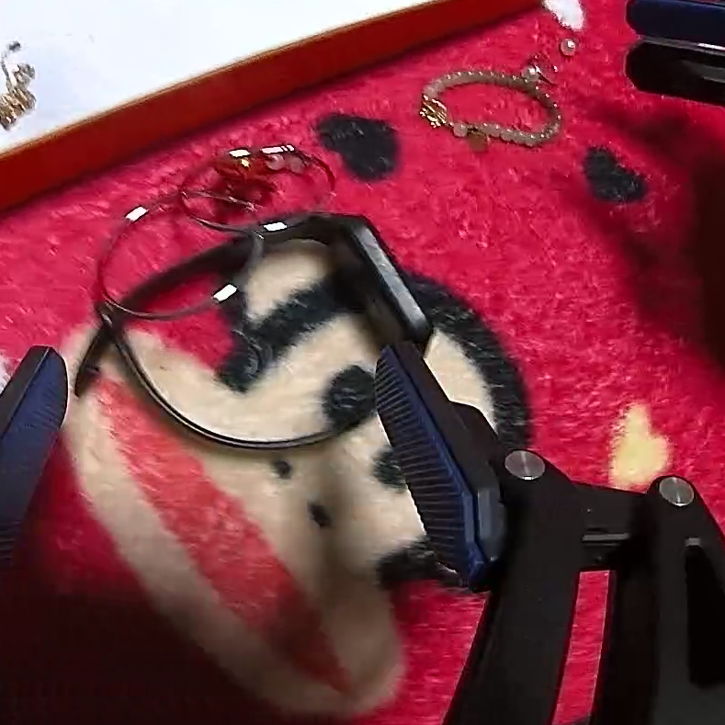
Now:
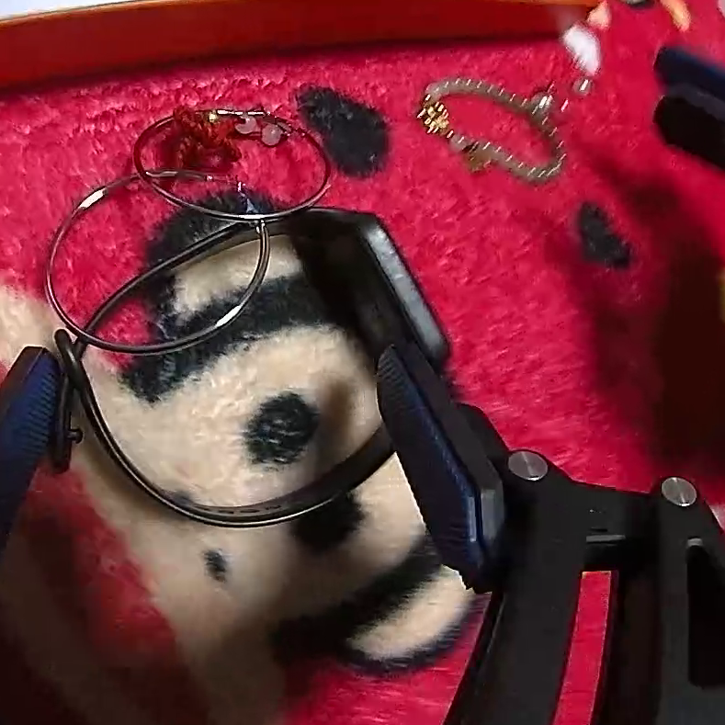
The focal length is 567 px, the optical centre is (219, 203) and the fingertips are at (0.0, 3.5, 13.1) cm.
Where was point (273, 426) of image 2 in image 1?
[344, 394]
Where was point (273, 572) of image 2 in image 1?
[365, 512]
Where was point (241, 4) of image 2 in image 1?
[253, 65]
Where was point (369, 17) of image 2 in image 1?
[362, 44]
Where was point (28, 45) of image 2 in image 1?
[92, 139]
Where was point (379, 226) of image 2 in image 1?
[366, 225]
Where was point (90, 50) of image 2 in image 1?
[141, 132]
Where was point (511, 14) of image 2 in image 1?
[487, 1]
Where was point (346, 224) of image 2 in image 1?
[339, 228]
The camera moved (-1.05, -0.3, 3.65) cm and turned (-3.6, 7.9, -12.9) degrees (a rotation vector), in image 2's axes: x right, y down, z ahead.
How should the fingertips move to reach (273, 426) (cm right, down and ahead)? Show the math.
Same point in image 1: (344, 394)
Lens distortion: small
With the camera's turn undone = (344, 394) rotated by (3.6, -7.9, 12.9) degrees = (223, 366)
Disparity in y = 366 - 426 = -60 px
Pixels from centre = 366 - 203 = 163 px
Depth = (focal length * move down - pixels from centre * move ahead) / disparity = (567 * (-0.3) - 163 * 3.65) / (-60) = (-170.1 - 594.95) / (-60) = -765.05 / (-60) = 12.8 cm
Right of the camera: about 1.3 cm
Down from the camera: about 5.4 cm
From the fingertips = (right, down, depth) - fingertips = (1.3, 5.4, 12.8) - (0.0, 3.5, 13.1) = (1.3, 1.9, -0.3) cm
Between the fingers? maybe
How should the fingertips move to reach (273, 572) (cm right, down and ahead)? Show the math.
Same point in image 1: (365, 512)
Lens distortion: too large to triangulate
Estimated depth: about 11.4 cm
Right of the camera: about 1.3 cm
Down from the camera: about 8.8 cm
From the fingertips = (right, down, depth) - fingertips = (1.3, 8.8, 11.4) - (0.0, 3.5, 13.1) = (1.3, 5.3, -1.7) cm
Between the fingers? no
